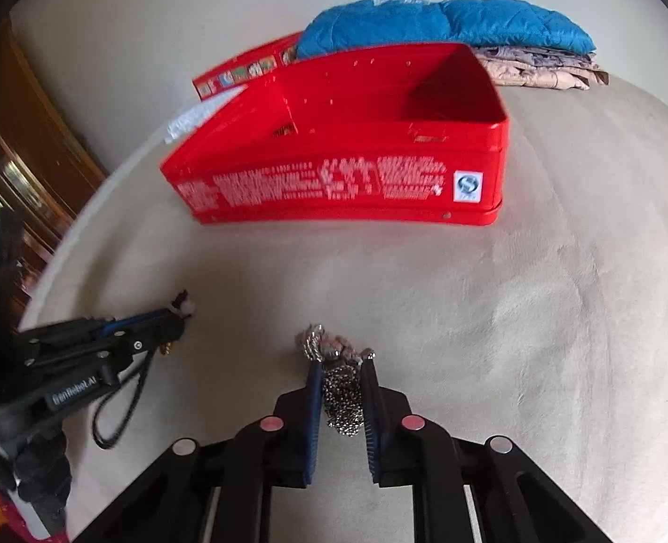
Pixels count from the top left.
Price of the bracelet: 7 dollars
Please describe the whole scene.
A black gripper holds a small bunch of silvery, beaded jewelry above a pale covered surface, while another black gripper at the left holds a dark cord. Behind them is an open red box with white printing, with what looks like its lid behind it. A bright blue quilted item rests on folded fabric at the back.
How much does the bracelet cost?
The bracelet costs 7 dollars.
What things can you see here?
Two grippers, jewelry, a red box and its lid, folded fabric, a table.
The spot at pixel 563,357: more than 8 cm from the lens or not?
yes
